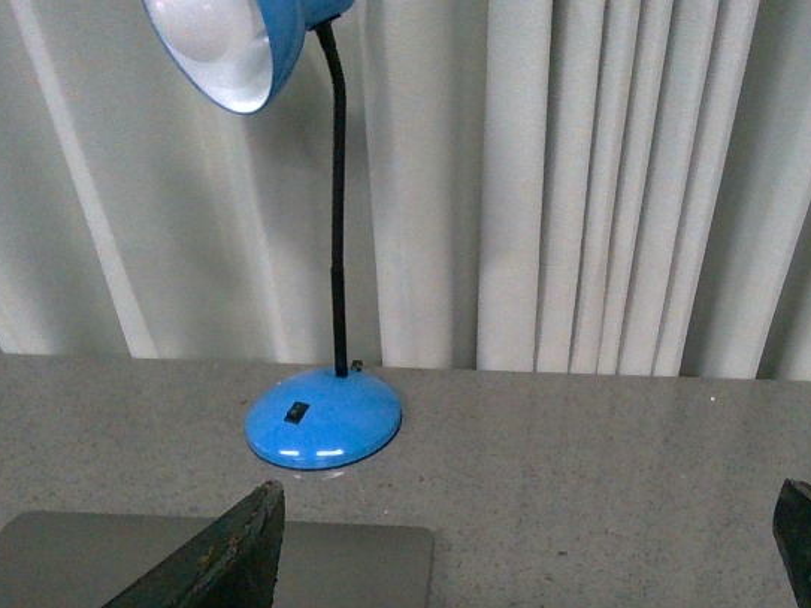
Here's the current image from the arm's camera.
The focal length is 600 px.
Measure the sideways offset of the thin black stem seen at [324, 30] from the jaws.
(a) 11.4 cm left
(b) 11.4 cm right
a
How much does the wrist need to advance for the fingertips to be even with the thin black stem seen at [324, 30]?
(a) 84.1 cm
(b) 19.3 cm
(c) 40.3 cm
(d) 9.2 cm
c
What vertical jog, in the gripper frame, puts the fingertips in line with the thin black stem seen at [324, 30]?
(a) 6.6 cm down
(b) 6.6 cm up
b
